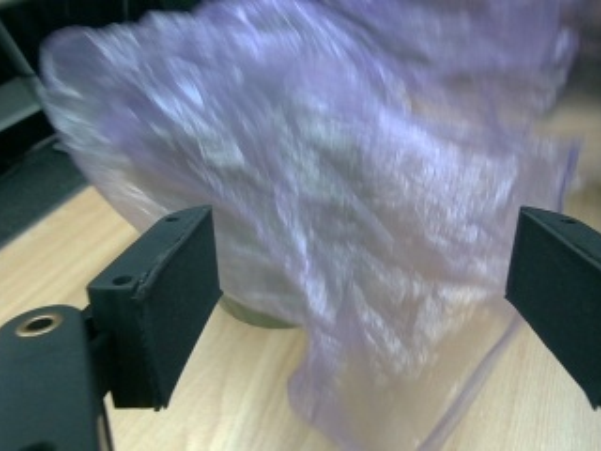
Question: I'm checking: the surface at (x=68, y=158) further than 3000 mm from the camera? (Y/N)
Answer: N

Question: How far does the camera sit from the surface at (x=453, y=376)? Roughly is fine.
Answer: Maybe 28 cm.

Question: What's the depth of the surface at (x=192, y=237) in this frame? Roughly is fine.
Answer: It's 9 cm away.

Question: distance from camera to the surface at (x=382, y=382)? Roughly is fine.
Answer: I'd say 28 cm.

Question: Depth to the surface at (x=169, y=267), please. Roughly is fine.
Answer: Close to 8 cm.

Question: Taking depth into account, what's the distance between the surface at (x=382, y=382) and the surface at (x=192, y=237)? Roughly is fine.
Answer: The distance is about 23 cm.

